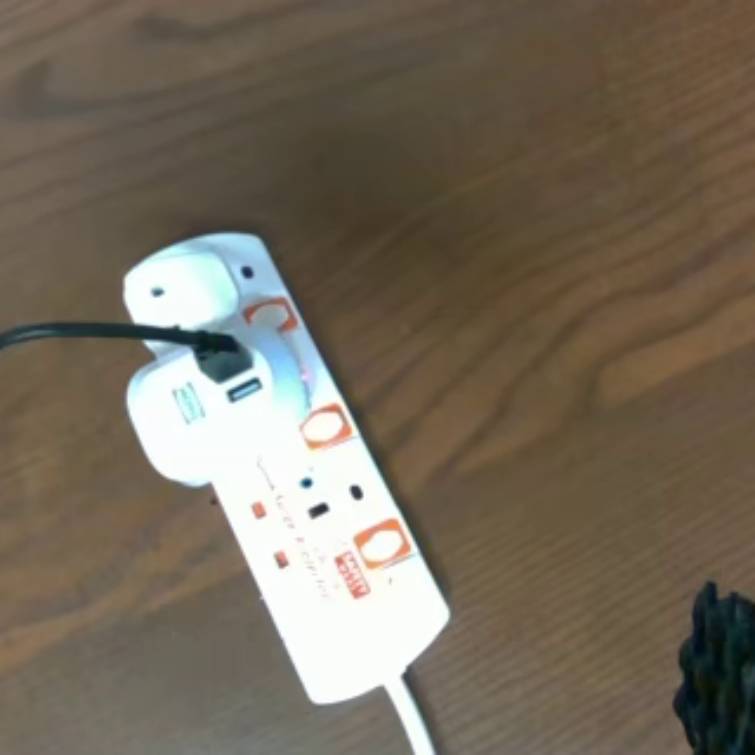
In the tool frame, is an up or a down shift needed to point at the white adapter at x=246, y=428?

down

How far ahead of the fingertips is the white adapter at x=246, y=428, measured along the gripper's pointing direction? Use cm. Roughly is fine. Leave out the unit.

19

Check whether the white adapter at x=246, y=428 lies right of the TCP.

no

